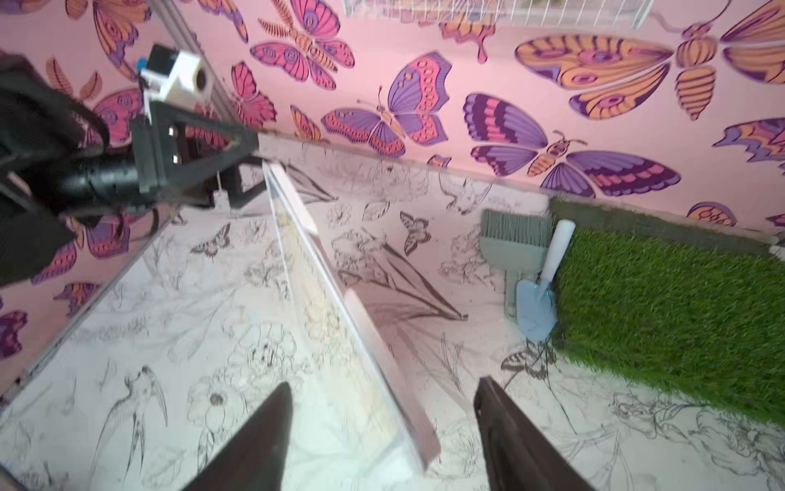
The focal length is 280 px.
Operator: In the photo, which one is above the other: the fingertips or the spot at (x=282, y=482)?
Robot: The fingertips.
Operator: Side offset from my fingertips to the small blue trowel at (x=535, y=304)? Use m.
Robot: 0.231 meters right.
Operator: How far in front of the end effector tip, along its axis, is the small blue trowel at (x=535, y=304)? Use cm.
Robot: 28.3 centimeters.
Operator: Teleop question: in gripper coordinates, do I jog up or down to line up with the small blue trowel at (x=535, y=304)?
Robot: Down.
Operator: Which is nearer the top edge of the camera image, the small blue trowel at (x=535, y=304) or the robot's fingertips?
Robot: The small blue trowel at (x=535, y=304).
